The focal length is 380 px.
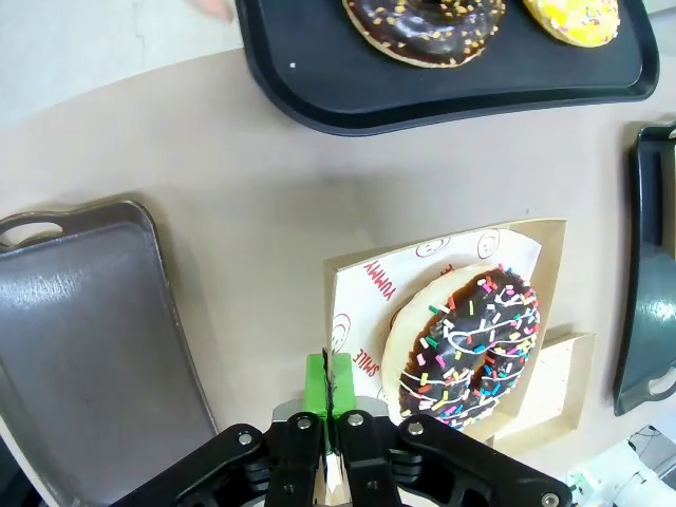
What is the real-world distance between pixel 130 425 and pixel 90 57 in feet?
1.19

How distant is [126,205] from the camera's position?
0.27 meters

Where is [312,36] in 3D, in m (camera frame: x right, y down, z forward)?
(-0.021, -0.182, 0.277)

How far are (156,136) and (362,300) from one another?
0.24 meters

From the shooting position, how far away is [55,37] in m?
0.24

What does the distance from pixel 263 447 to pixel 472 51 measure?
1.038 ft

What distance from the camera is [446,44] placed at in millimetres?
263

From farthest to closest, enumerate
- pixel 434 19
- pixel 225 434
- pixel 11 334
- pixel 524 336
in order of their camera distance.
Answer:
1. pixel 11 334
2. pixel 434 19
3. pixel 524 336
4. pixel 225 434

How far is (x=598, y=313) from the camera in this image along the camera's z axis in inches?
14.96

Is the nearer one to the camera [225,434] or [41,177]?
[225,434]

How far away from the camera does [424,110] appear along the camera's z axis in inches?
11.88

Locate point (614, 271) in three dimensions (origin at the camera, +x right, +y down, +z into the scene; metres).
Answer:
(0.327, 0.016, 0.370)

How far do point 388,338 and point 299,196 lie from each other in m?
0.18

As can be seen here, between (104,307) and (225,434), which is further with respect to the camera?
(104,307)

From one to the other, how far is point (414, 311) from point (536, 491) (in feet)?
0.31

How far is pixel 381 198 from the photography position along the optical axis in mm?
317

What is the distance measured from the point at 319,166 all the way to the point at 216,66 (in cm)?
12.2

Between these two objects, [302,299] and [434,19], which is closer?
[434,19]

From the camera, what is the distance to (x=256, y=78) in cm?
27.7

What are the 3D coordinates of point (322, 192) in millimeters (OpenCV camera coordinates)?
(-12, -54, 310)

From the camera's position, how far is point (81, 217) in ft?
0.88

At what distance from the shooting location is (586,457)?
0.45 m

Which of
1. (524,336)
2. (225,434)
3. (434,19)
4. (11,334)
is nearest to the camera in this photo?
(225,434)
